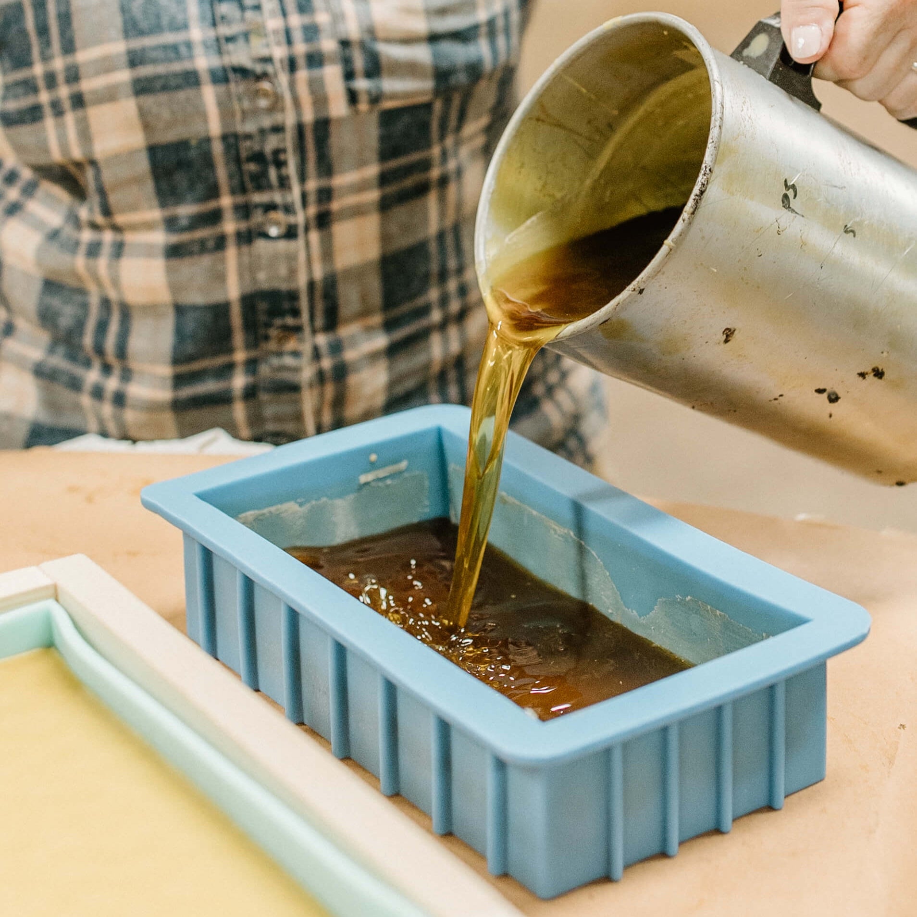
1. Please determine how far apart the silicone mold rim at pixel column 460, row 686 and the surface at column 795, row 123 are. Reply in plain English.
Estimated: 22.4cm.
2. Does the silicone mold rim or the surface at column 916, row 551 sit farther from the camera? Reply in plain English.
The surface at column 916, row 551 is further away.
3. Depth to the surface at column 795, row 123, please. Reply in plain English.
61.9cm, roughly.
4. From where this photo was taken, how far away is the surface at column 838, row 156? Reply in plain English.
The camera is 62.9cm from the surface at column 838, row 156.
